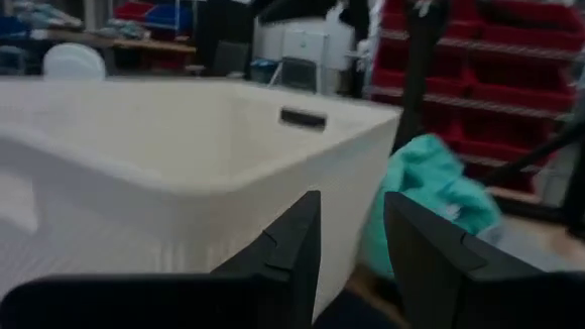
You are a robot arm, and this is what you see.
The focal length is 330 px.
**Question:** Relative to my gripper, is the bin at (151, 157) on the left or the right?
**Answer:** Left.

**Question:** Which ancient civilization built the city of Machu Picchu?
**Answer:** The Inca

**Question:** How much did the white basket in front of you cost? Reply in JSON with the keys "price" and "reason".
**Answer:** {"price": null, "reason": "The price can't be told from the photo."}

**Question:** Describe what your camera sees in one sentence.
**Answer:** A white plastic basket sits close in front of a black two-fingered gripper, with a crumpled teal item to its right and red bins on a rack in the blurry background of a room.

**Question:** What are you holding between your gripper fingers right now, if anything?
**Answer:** Nothing, it looks empty

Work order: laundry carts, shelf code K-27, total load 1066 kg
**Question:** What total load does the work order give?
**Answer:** 1066 kg

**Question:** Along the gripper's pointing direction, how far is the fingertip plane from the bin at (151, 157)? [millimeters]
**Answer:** 309 millimetres.

